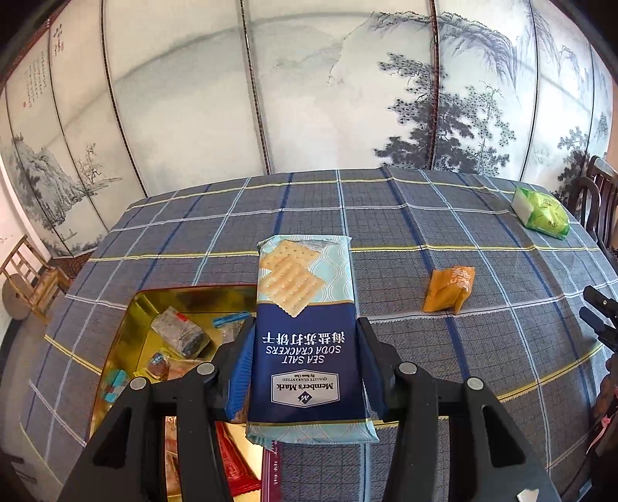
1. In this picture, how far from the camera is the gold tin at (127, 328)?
8.1 inches
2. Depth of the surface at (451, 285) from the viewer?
8.6 inches
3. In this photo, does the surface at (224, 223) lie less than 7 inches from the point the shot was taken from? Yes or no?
no
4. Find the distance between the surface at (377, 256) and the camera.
12.1 inches
